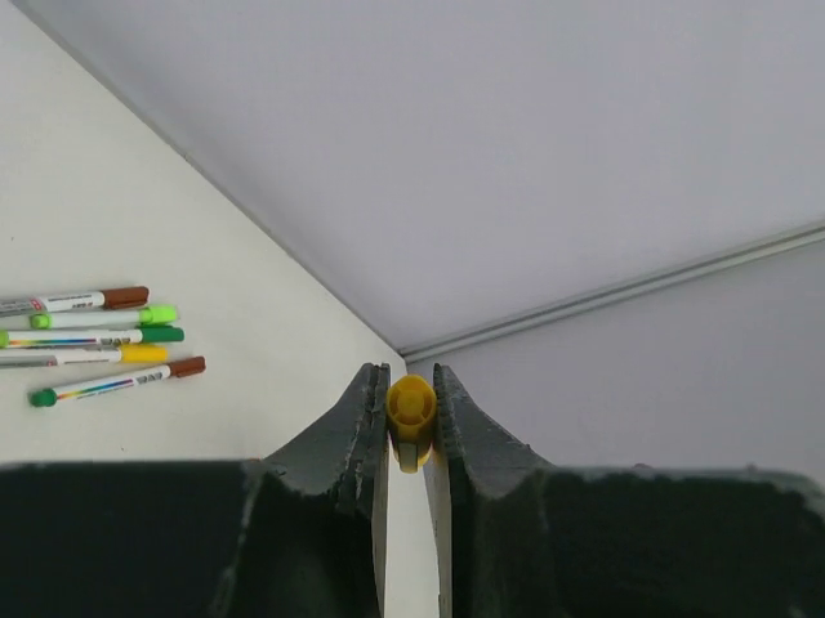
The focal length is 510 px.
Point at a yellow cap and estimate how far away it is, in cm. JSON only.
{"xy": [133, 353], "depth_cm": 34.4}
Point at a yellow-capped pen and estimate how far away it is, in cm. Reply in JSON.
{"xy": [410, 398], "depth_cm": 11.7}
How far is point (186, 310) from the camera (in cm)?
42.3
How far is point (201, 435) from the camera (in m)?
0.393
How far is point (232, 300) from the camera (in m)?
0.491
